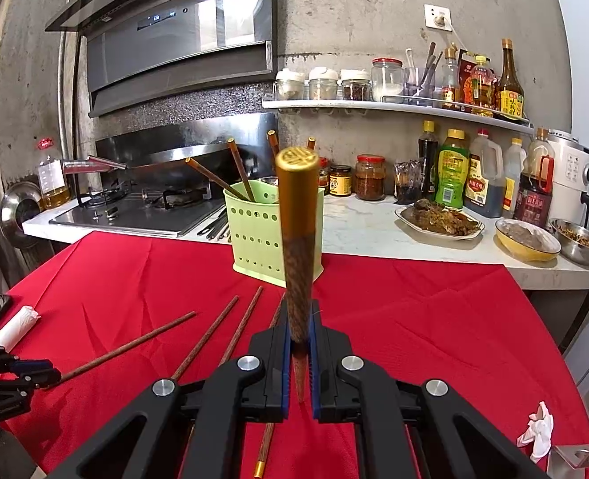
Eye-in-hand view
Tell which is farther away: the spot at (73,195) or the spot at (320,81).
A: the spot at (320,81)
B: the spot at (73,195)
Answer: B: the spot at (73,195)
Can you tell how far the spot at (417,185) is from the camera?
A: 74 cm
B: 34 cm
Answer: A: 74 cm
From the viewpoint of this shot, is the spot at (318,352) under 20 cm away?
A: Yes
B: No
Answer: A: Yes
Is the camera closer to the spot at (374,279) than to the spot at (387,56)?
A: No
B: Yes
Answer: B: Yes
